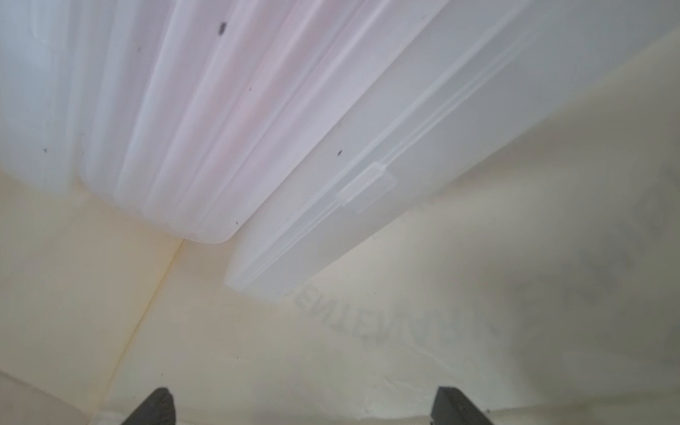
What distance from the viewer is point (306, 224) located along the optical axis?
129 millimetres

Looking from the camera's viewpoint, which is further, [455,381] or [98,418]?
[98,418]

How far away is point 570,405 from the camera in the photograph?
105 mm

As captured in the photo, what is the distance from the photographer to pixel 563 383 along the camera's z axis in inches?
4.19

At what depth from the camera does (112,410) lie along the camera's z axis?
164mm

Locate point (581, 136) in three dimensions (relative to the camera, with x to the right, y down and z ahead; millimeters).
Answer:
(70, -21, 108)

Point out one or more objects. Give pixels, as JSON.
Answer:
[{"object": "pencil case", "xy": [231, 95]}]

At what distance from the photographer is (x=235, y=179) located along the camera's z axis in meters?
0.144

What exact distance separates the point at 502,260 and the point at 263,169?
0.303 feet

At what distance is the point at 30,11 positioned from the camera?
9.1 centimetres

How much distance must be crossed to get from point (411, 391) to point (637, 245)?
9.0cm

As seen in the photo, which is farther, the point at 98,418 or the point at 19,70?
the point at 98,418

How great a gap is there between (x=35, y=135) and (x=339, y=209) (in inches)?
5.11

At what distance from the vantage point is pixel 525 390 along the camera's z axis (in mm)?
114

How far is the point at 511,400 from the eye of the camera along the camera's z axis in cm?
11.6

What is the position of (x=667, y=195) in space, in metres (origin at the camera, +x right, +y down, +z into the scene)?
(0.081, -0.004, 0.094)
